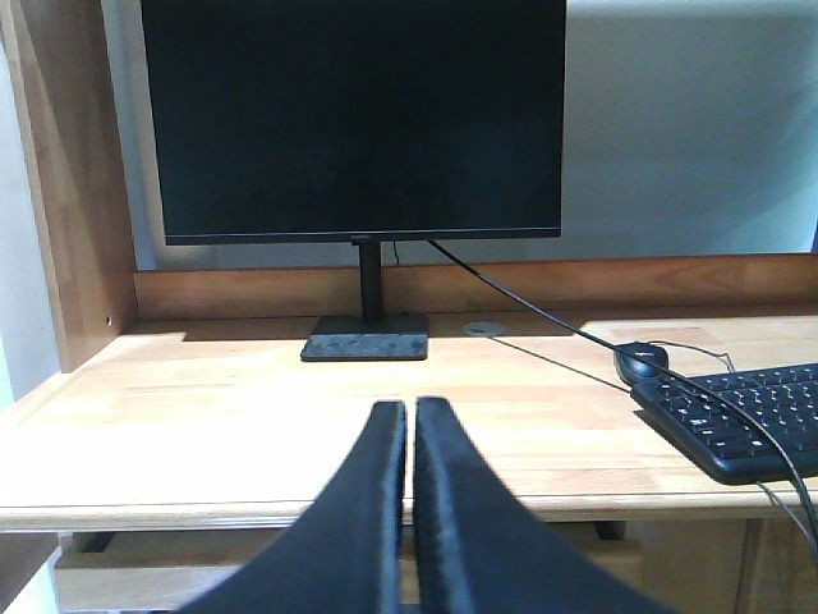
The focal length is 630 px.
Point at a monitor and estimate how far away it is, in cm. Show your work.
Position in the image: (350, 114)
Edges: (159, 181), (560, 181)
Span in pixels = 560 - 159 = 401 px
Actual span: about 54.6 cm
Depth = focal length * actual span / span in pixels = 630 * 54.6 / 401 = 85.8 cm
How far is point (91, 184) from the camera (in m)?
0.89
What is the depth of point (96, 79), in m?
0.91
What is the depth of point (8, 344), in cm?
80.7
